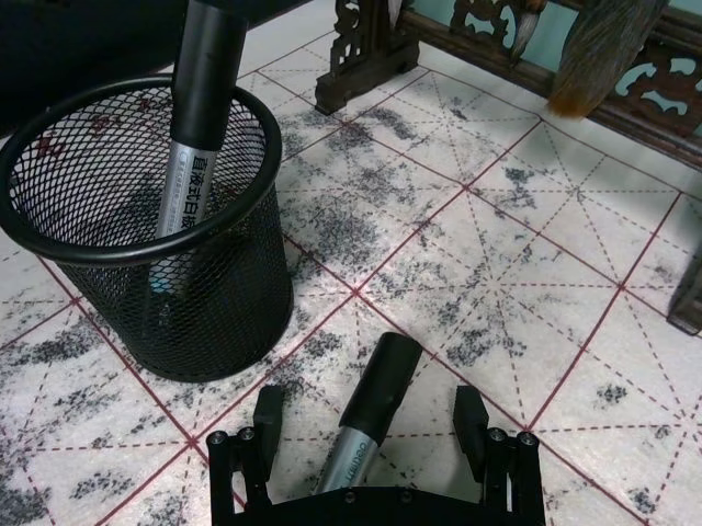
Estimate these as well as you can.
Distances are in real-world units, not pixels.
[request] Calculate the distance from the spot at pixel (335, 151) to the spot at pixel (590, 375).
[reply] Roughly 19.1 cm
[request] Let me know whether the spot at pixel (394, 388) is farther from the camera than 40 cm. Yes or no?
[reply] No
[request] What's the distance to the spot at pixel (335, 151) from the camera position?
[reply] Roughly 28.0 cm
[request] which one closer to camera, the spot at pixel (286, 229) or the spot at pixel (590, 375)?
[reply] The spot at pixel (590, 375)
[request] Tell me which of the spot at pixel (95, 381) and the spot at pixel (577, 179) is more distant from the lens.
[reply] The spot at pixel (577, 179)
